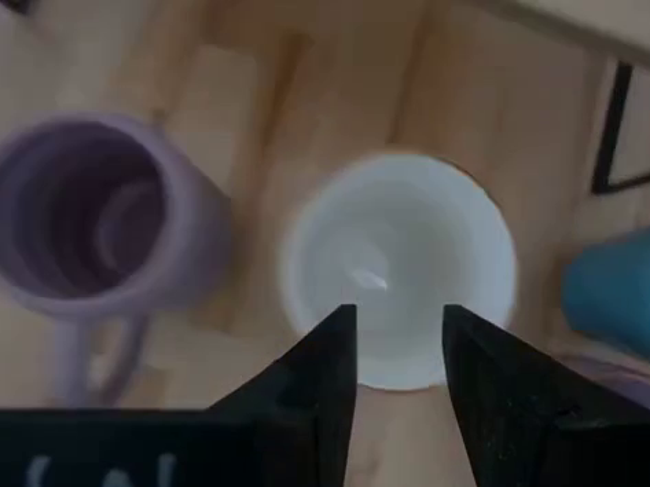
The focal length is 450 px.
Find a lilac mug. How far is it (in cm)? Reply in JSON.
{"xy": [102, 234], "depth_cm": 25.8}
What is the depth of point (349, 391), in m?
0.088
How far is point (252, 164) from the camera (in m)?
0.279
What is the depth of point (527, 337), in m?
0.298
